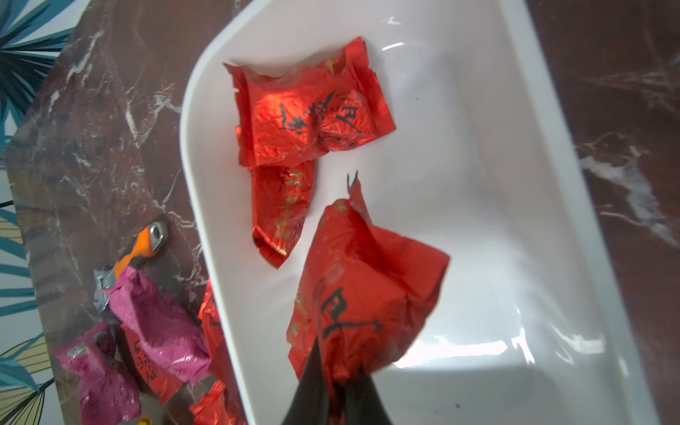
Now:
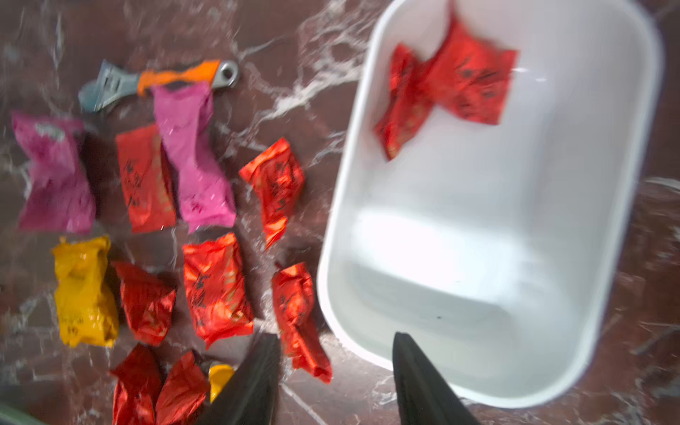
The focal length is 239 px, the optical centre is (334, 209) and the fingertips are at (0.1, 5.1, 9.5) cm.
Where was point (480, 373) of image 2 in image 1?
out of view
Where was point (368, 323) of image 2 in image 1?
out of view
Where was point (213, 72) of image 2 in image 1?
[147, 239]
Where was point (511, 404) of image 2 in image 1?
out of view
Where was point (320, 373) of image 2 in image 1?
out of view
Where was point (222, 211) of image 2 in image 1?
[201, 363]
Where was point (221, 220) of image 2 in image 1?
[206, 368]
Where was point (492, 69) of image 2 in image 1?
[326, 93]
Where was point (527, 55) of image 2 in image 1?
[371, 33]
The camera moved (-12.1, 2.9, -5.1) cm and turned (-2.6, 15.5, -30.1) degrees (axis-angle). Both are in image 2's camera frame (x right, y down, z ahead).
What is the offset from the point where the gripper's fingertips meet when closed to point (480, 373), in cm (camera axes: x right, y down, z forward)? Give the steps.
Same point in image 1: out of view, so can't triangulate
Depth by eye ≈ 16.0 cm
Right of the camera ≈ 9.8 cm
Down from the camera ≈ 10.2 cm
From the fingertips = (right, down, depth) − fingertips = (9.8, 10.2, 16.0) − (0.1, 5.1, 9.5) = (9.7, 5.1, 6.5) cm
Between the fingers? no
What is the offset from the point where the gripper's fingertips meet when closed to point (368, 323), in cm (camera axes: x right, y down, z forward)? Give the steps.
Same point in image 1: out of view, so can't triangulate
Depth by eye ≈ 19.3 cm
Right of the camera ≈ 2.8 cm
Down from the camera ≈ 8.6 cm
From the fingertips = (right, down, depth) − fingertips = (2.8, 8.6, 19.3) − (0.1, 5.1, 9.5) = (2.7, 3.5, 9.8) cm
Between the fingers? no
